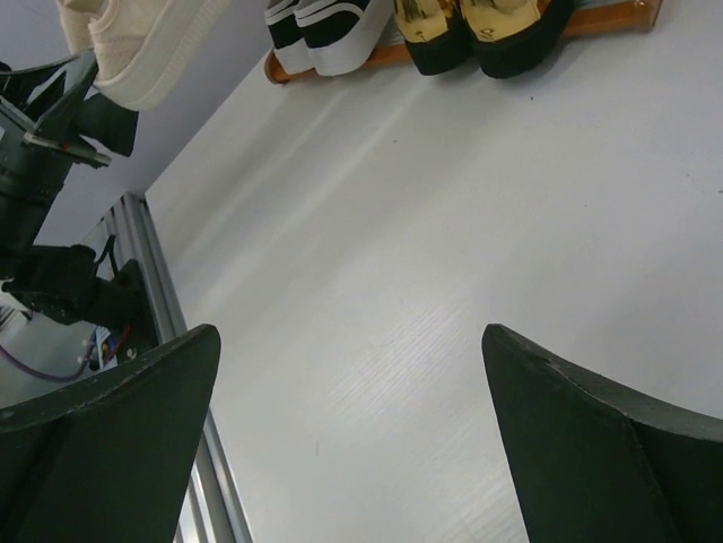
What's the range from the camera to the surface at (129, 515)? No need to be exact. Approx. 0.09 m.
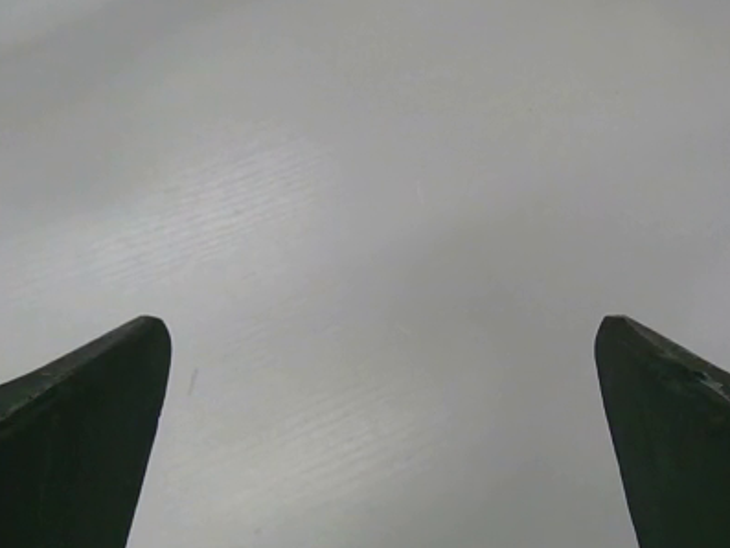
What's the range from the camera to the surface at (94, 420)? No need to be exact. Approx. 0.12 m.
